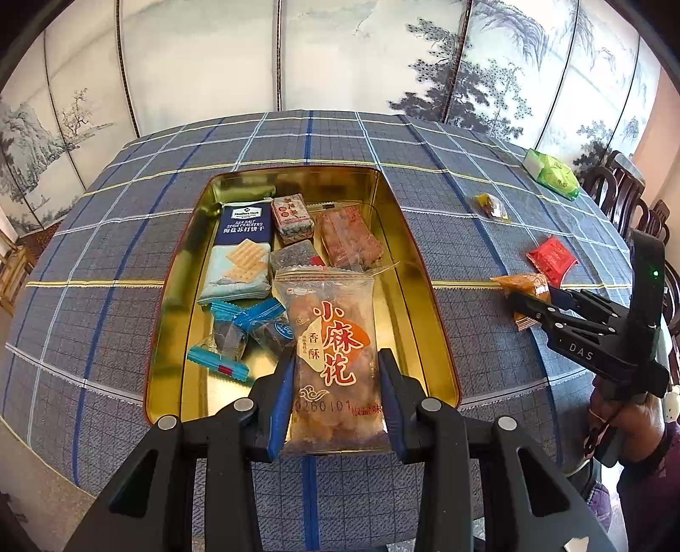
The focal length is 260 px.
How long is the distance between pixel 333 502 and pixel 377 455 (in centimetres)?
4.3

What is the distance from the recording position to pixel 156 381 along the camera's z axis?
0.12 m

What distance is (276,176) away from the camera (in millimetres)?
246

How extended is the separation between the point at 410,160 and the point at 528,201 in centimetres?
22.6

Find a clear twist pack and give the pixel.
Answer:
(330,339)

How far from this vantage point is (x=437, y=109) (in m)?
0.62

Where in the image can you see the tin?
(385,204)

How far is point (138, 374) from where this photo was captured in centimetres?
15.7

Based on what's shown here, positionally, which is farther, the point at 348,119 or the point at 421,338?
the point at 348,119

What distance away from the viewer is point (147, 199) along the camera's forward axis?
28.6 cm

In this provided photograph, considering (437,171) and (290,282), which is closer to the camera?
(290,282)

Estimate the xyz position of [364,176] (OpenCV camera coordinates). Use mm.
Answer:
(27, -117, 253)

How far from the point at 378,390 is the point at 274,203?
200 mm

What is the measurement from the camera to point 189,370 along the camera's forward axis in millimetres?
165

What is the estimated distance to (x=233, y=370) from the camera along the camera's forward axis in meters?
0.15

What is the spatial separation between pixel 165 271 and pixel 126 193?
9.28 inches

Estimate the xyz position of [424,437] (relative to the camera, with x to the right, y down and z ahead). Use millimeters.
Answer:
(27, 46, 68)

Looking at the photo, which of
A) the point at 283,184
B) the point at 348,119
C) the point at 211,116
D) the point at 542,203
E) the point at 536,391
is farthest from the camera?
the point at 211,116

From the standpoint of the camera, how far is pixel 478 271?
24.3 centimetres
